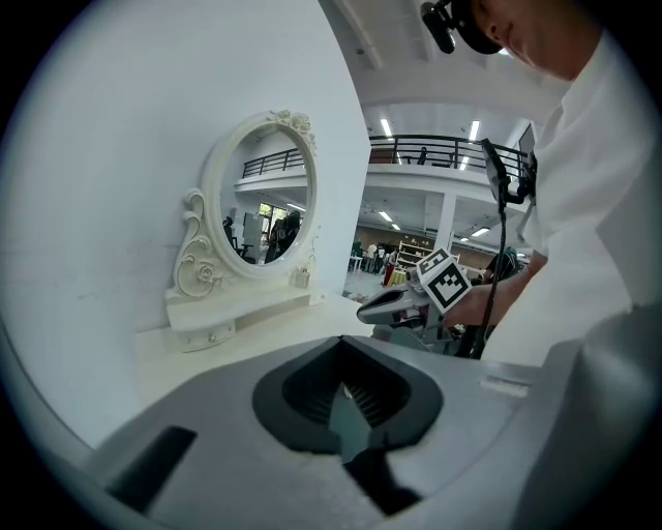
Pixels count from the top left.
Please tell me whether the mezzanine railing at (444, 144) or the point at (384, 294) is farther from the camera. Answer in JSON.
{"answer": "mezzanine railing at (444, 144)"}

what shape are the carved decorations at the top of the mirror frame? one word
Flowers

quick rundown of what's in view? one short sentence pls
A white vanity with a mirror, a person in a white top, a handheld device with a marker cube, and a large hall with an upper level behind.

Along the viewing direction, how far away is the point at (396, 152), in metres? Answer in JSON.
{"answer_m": 3.08}

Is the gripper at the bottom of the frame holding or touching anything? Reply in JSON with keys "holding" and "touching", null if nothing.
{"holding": null, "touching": null}

